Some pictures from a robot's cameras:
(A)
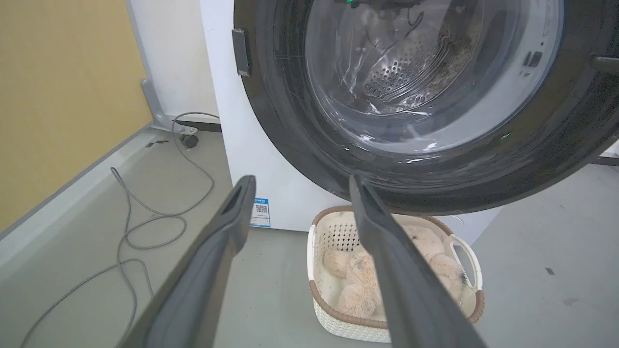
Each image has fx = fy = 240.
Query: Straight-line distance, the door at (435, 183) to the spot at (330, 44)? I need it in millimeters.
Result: 300 millimetres
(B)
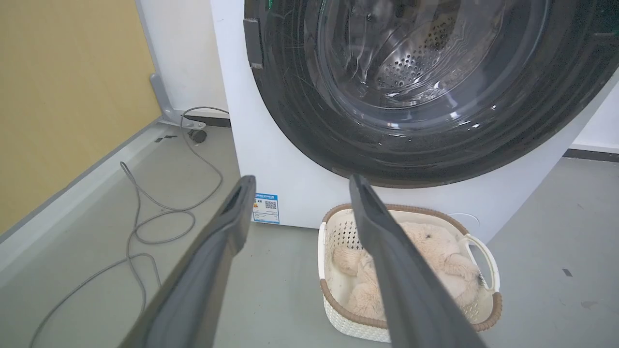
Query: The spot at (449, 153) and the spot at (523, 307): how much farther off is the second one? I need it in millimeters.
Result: 95 millimetres
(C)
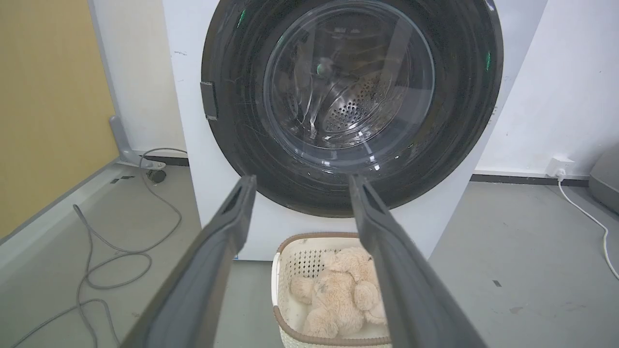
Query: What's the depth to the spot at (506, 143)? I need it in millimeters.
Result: 1044 millimetres
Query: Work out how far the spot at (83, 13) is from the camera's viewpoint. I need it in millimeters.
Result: 730 millimetres
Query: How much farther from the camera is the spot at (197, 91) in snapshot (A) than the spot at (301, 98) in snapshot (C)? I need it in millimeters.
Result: 512 millimetres
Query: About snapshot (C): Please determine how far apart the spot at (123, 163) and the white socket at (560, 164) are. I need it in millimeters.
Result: 1998 millimetres
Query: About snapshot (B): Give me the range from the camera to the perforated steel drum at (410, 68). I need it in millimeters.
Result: 384 millimetres
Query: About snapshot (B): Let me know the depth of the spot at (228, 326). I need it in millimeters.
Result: 462 millimetres
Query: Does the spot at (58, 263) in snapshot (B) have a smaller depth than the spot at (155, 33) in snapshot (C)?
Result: yes
